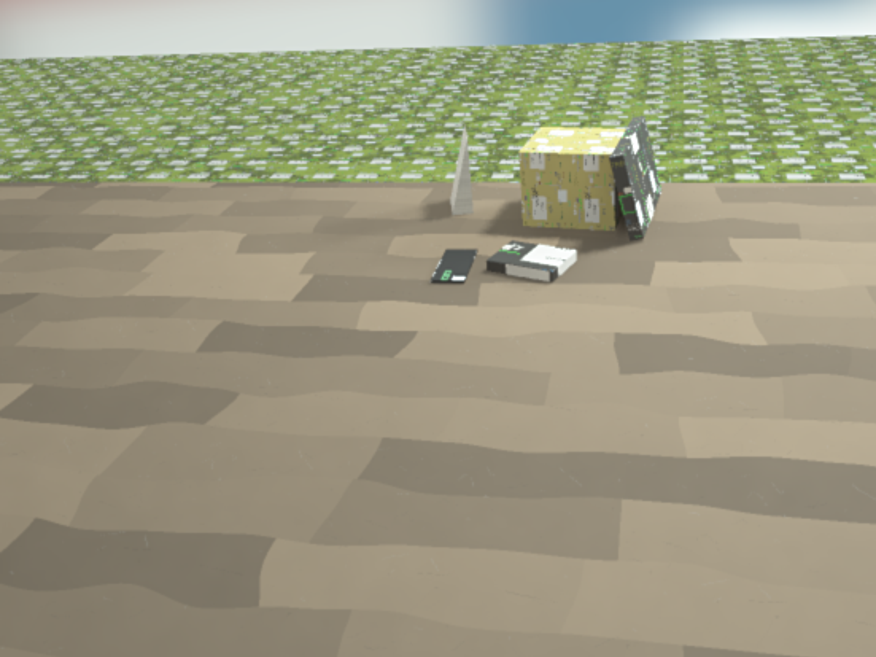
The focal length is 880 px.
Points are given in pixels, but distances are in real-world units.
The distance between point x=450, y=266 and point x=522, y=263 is 7.0 centimeters.
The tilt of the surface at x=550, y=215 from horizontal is 90 degrees.
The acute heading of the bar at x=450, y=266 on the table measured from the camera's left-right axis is 78 degrees.
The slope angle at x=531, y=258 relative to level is 1 degree.
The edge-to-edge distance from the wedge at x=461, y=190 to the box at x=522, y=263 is 11.4 centimeters.
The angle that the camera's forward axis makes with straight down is 62 degrees.
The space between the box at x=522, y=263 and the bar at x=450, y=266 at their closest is 1.6 centimeters.
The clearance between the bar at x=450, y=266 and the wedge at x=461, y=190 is 9.8 centimeters.
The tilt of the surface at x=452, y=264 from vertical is 90 degrees.
